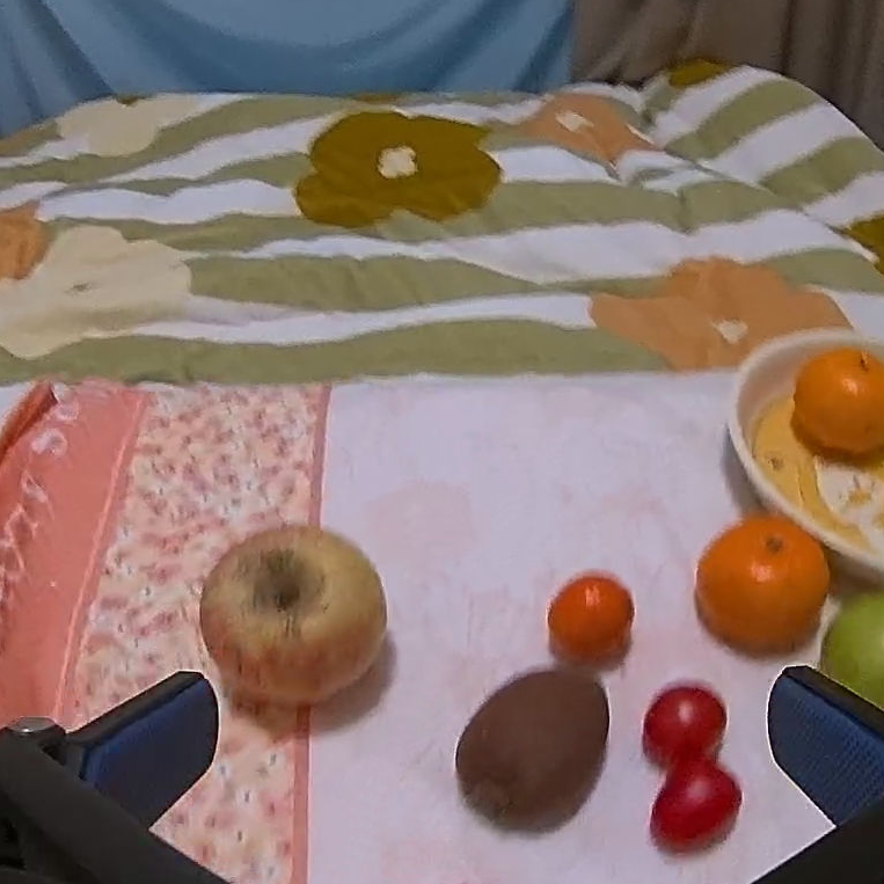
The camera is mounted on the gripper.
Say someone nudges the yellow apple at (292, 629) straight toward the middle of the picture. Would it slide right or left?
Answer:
Right
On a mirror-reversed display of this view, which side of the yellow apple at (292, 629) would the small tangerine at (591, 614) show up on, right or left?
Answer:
Left
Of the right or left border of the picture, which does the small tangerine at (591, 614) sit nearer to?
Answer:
Right
